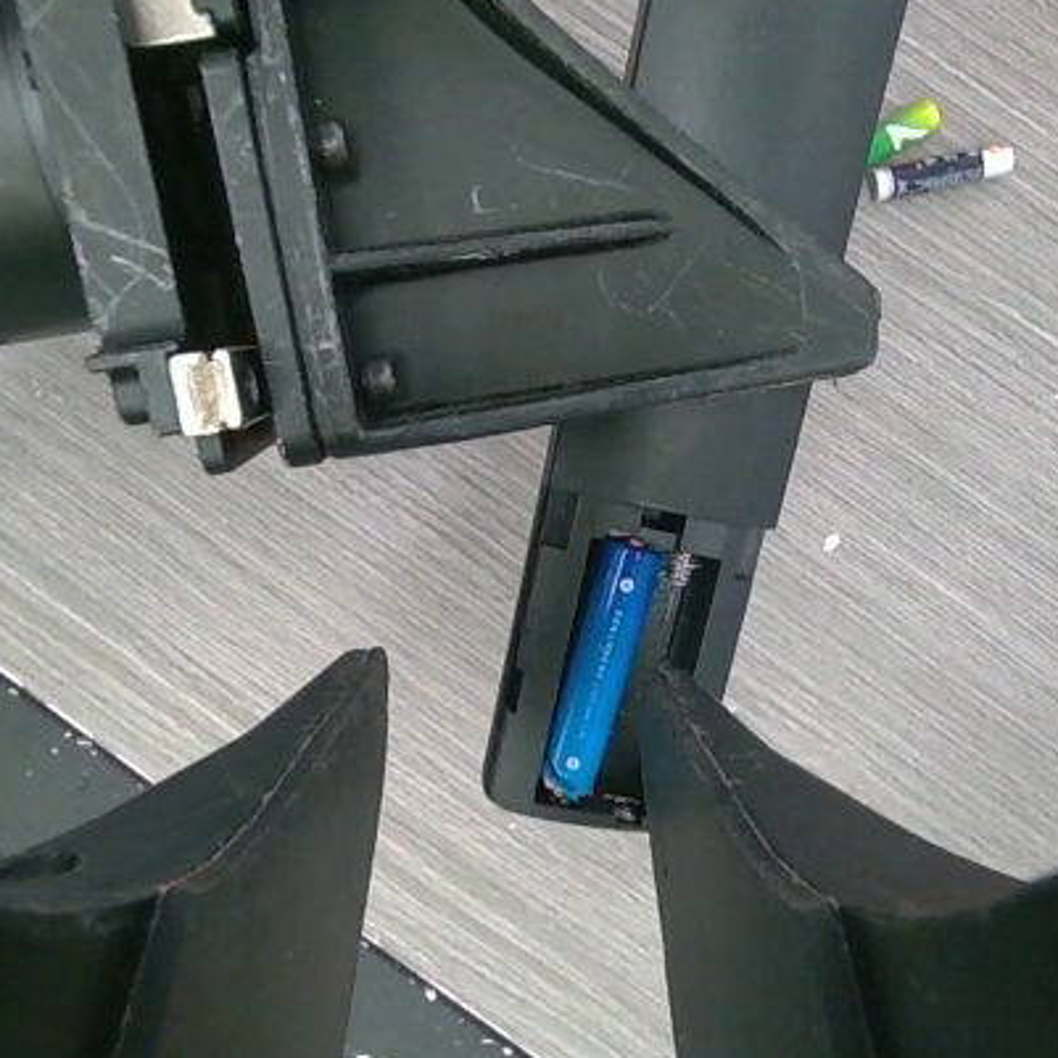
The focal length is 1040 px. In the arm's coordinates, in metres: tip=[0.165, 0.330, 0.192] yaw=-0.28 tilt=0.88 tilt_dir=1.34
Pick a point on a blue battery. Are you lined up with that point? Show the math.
Blue battery: at (610, 629)
Going straight down, the gripper lands at: (517, 672)
Gap right in the picture ≈ 0.015 m
Gap up in the picture ≈ 0.007 m
Picture right, in the arm's axes = (cos(yaw), sin(yaw)) = (cos(-0.28), sin(-0.28)) = (0.961, -0.276)
Picture up, in the arm's axes = (-sin(yaw), cos(yaw)) = (0.276, 0.961)
Move = gap right · picture right + gap up · picture up = 0.015 · (0.961, -0.276) + 0.007 · (0.276, 0.961) = (0.016, 0.003) m
New position = tip + move = (0.165, 0.330) + (0.016, 0.003) = (0.181, 0.333) m
Distance to move = √(0.016² + 0.003²) = 0.016 m
Lined up (within 0.02 m)? 0.016 < 0.02, so yes
